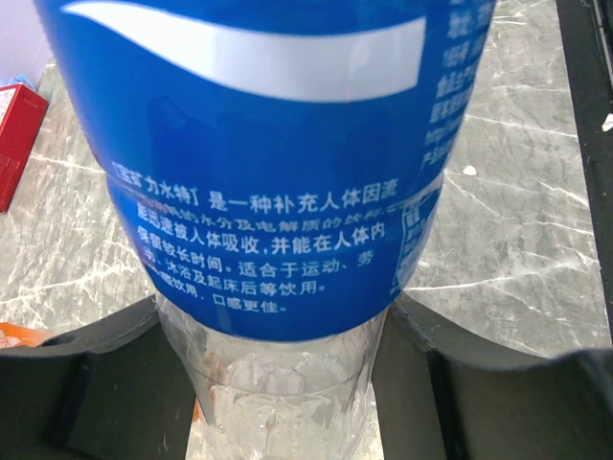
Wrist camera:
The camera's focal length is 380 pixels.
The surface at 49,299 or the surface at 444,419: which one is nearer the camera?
The surface at 444,419
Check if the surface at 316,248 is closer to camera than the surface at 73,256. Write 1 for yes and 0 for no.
1
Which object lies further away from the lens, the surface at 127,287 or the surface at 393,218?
The surface at 127,287
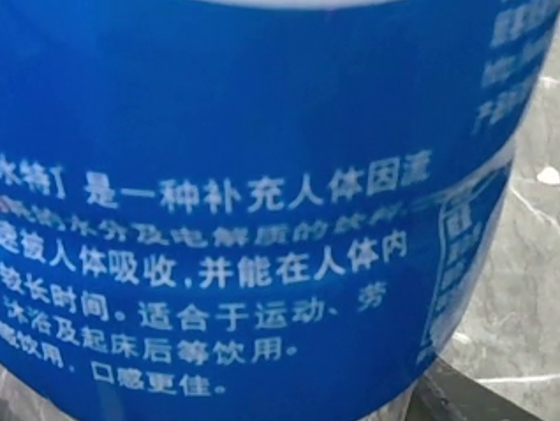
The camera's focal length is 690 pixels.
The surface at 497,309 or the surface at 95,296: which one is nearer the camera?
The surface at 95,296
